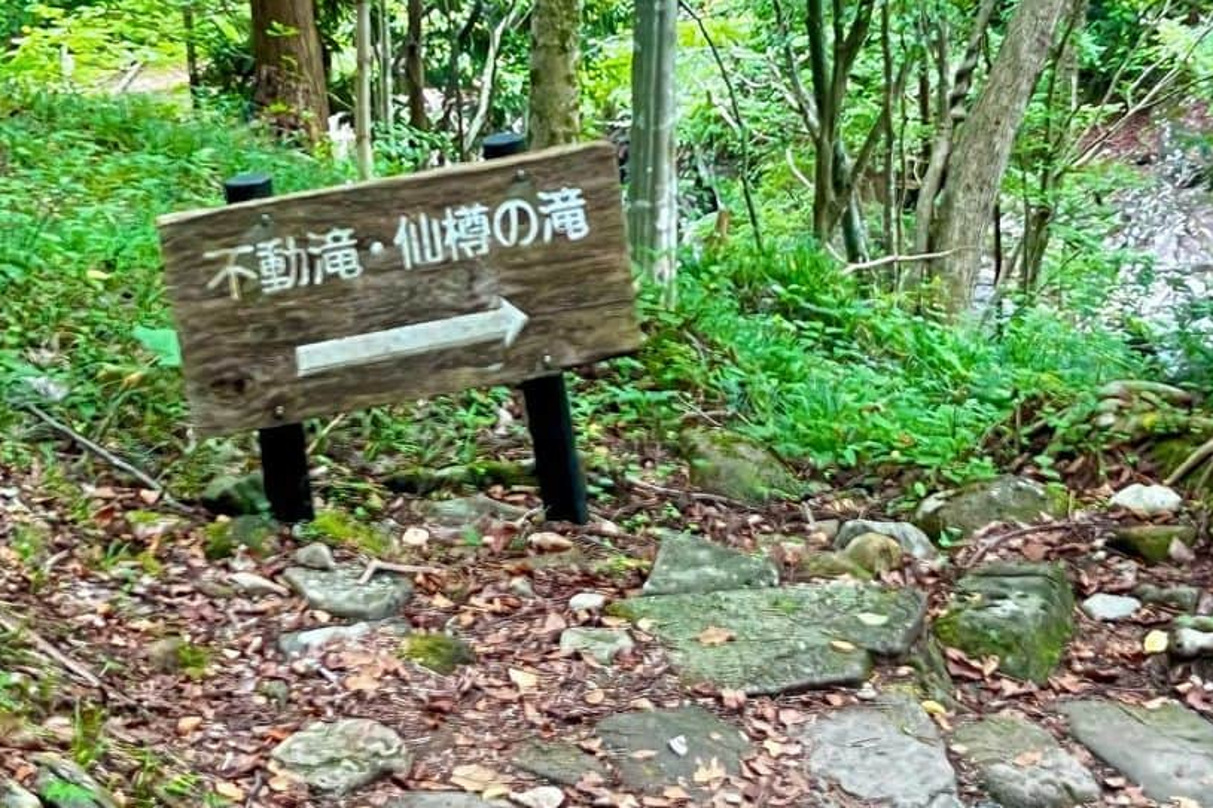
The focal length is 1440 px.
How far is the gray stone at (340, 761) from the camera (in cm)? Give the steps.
Opposite edges: (280, 774), (395, 732)
Real span ≈ 31.7 cm
Span in the image = √((395 - 280)² + (774 - 732)²) = 122 px
Distance = focal length × real span / span in the image = 1440 × 31.7 / 122 = 374.2 cm
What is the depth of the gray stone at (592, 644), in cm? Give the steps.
Opposite edges: (559, 645), (633, 647)
Real span ≈ 22.7 cm
Span in the image = √((633 - 559)² + (647 - 645)²) = 74 px
Distance = focal length × real span / span in the image = 1440 × 22.7 / 74 = 441.7 cm
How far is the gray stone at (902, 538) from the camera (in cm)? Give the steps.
Opposite edges: (836, 534), (940, 557)
Real span ≈ 38.1 cm
Span in the image = √((940 - 836)² + (557 - 534)²) = 107 px
Distance = focal length × real span / span in the image = 1440 × 38.1 / 107 = 512.7 cm
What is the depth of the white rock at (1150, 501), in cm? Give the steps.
Opposite edges: (1110, 499), (1183, 503)
Real span ≈ 26.5 cm
Span in the image = √((1183 - 1110)² + (503 - 499)²) = 73 px
Distance = focal length × real span / span in the image = 1440 × 26.5 / 73 = 522.7 cm
